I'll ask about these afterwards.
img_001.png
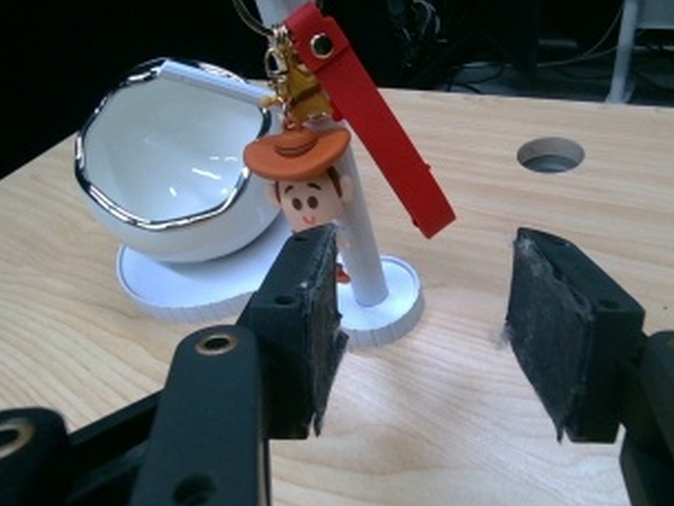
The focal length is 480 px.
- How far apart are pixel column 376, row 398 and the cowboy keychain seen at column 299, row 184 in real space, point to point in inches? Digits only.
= 5
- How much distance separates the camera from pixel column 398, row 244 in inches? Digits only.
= 13
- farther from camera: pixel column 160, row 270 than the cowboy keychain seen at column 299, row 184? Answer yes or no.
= yes
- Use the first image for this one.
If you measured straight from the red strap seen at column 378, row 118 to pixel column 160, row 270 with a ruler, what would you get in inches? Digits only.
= 9
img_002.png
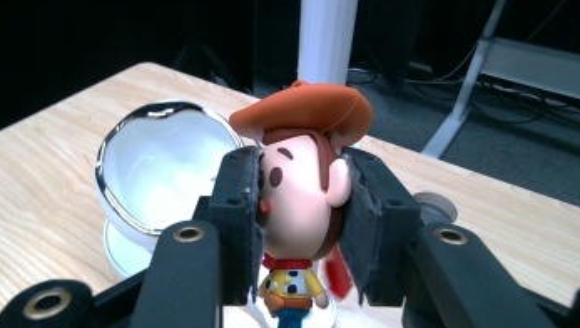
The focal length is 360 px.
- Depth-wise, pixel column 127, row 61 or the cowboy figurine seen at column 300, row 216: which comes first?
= cowboy figurine seen at column 300, row 216
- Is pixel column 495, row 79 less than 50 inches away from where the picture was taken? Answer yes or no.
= no
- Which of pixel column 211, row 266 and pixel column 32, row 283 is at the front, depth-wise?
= pixel column 211, row 266
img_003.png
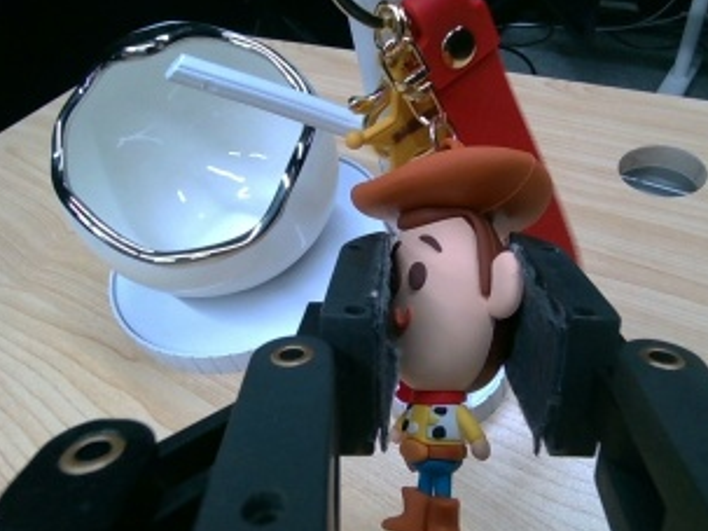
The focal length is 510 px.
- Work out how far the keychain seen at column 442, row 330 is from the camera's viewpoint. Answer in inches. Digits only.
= 3
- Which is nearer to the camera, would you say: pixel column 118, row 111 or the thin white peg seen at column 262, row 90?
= thin white peg seen at column 262, row 90
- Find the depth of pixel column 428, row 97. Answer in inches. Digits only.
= 4
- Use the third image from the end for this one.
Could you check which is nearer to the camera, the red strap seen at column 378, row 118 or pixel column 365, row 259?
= red strap seen at column 378, row 118
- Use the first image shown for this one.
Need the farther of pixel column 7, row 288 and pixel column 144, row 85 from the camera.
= pixel column 7, row 288
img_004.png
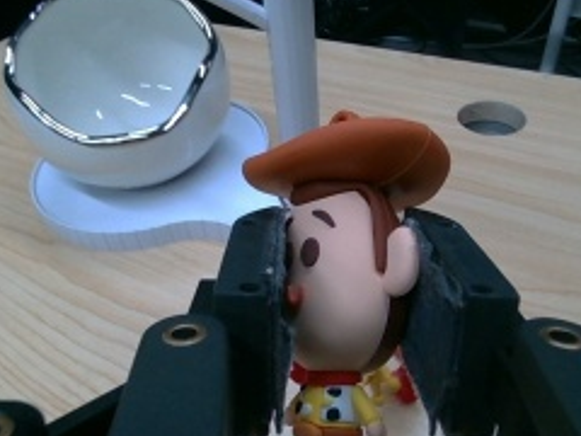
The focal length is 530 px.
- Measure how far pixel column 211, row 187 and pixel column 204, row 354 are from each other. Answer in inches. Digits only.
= 11
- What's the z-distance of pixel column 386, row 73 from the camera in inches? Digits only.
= 18
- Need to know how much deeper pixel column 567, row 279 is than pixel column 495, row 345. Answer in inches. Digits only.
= 8
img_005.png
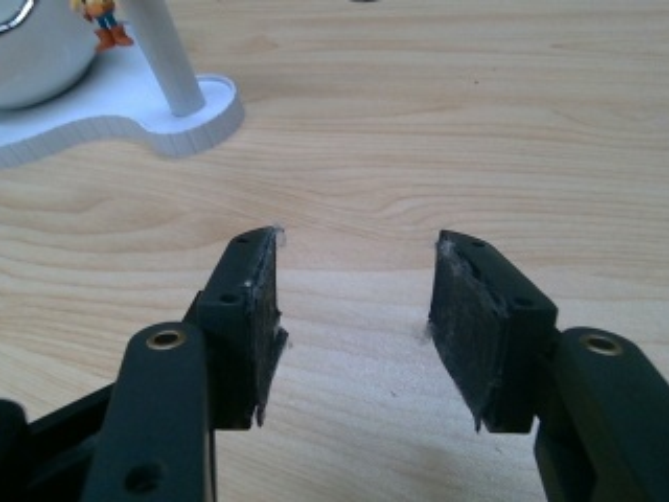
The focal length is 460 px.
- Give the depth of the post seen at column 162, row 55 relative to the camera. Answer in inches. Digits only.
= 9
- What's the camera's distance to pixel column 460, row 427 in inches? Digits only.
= 5
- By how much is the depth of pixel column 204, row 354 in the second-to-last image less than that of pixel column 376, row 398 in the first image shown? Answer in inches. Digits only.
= 7
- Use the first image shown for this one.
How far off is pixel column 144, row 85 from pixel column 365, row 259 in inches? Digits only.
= 7
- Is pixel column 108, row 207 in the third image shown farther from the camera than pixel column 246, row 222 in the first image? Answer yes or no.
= no
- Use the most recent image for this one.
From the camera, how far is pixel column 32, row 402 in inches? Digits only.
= 6
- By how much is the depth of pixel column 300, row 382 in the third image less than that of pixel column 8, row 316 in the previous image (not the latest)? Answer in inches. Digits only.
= 9
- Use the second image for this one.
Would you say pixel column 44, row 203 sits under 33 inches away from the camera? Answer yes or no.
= yes
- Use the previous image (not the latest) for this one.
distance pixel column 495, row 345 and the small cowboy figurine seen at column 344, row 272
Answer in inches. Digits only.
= 1
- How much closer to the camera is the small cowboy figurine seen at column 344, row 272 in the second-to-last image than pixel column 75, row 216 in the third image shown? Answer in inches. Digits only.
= 6
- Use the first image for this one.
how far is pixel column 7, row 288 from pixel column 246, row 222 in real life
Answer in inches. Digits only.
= 9
